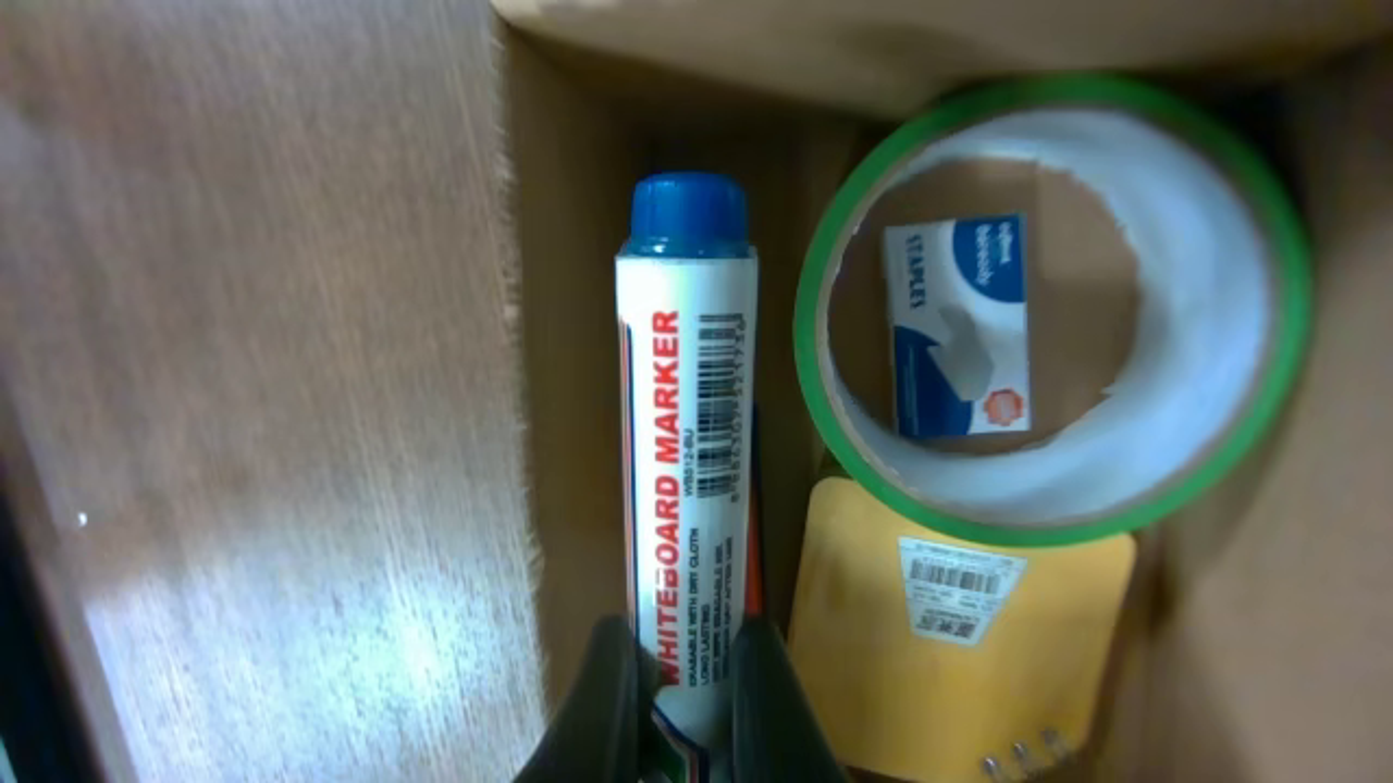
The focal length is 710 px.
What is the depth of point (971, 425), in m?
0.17
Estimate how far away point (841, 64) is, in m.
0.11
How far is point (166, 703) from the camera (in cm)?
25.5
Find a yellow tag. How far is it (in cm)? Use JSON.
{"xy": [958, 631], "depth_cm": 18.0}
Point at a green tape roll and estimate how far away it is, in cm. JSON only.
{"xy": [1219, 329], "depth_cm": 13.7}
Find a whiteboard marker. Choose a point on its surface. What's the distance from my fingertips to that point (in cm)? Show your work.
Where the fingertips would meet: pixel (688, 648), depth ≈ 9.5 cm
Whiteboard marker: pixel (688, 414), depth ≈ 7.7 cm
Ahead = object depth - fingertip depth = 7.7 - 9.5 = -1.8 cm
Right of the fingertips ≈ 0.0 cm
Down from the fingertips ≈ -3.2 cm
Straight-line distance = sqrt(ahead^2 + right^2 + down^2) = sqrt((-1.8)^2 + 0.0^2 + (-3.2)^2) = 3.7 cm
